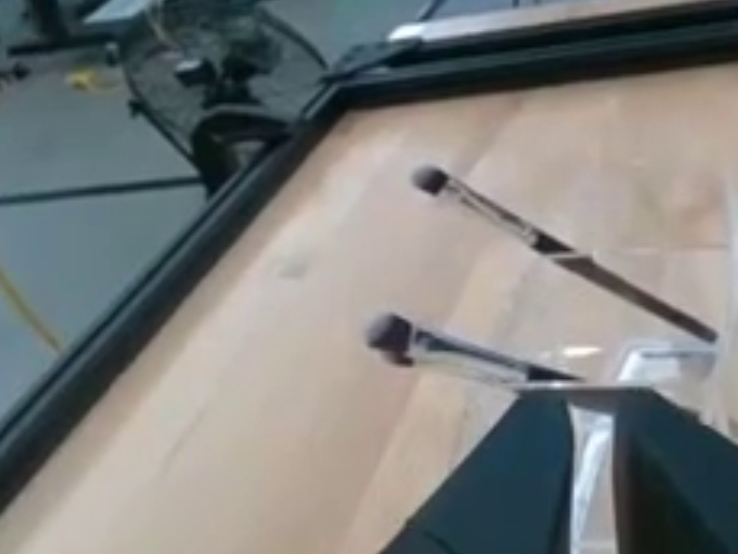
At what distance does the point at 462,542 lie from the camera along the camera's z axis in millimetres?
71

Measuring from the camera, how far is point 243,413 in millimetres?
454

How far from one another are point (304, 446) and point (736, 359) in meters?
0.172

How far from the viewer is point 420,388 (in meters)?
0.432

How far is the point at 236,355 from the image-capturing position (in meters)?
0.495

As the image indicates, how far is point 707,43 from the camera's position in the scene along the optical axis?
0.625 meters

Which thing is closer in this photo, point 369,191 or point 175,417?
point 175,417

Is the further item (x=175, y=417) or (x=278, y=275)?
(x=278, y=275)

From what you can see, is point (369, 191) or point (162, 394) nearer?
point (162, 394)

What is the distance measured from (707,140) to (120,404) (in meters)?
0.326

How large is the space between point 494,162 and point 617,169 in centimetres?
7.9

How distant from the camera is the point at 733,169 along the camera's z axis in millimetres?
510

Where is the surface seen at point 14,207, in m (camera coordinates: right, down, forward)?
(-1.040, -0.208, 3.212)

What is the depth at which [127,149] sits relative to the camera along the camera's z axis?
3.346 m

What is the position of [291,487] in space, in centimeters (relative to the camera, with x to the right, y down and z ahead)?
(-2.8, 7.9, 40.1)

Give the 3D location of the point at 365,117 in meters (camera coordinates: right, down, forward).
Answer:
(-0.001, -0.110, 0.719)

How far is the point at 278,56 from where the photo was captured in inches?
106.07

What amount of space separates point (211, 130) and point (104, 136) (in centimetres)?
295.2

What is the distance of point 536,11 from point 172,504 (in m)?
0.511

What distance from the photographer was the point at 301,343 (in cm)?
49.0

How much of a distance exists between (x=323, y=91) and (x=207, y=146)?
90 millimetres
